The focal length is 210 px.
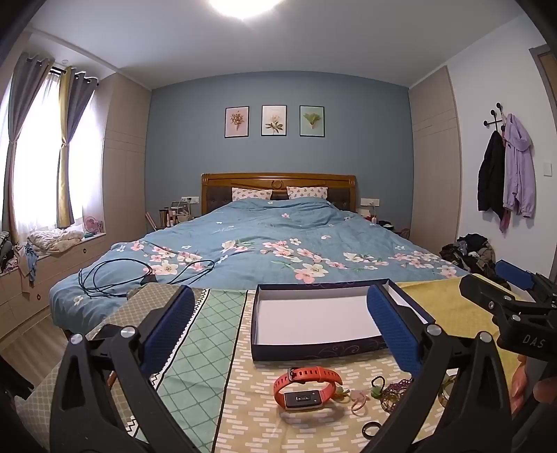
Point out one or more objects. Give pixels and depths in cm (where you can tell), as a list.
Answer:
- cable (115, 279)
- empty navy box lid (315, 322): 34.7 cm
- blue floral duvet (279, 244)
- orange smartwatch (306, 389): 20.3 cm
- patterned tablecloth (244, 411)
- pink ring (359, 406)

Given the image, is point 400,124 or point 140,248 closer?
point 140,248

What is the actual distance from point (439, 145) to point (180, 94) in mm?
3322

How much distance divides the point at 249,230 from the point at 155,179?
2.14m

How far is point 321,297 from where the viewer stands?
431 millimetres

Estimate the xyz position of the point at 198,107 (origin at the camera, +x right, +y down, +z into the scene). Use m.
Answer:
(-1.064, -1.521, 2.348)

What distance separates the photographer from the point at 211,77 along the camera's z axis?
2.27m

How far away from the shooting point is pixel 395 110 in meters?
2.26

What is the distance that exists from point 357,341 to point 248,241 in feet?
2.60

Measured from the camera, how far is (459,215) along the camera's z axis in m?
1.57

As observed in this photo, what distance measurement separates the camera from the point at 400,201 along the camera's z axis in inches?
97.98

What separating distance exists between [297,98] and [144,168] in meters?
2.25

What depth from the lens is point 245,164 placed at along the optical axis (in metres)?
2.46

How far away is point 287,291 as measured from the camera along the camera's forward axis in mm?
433

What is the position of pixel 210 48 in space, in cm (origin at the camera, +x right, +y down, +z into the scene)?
(-74.7, -188.4, 161.6)

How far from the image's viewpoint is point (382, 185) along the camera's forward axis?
2.46 meters

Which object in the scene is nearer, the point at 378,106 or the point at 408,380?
the point at 408,380

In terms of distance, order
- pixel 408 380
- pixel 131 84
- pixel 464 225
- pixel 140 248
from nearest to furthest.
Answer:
pixel 408 380
pixel 140 248
pixel 464 225
pixel 131 84
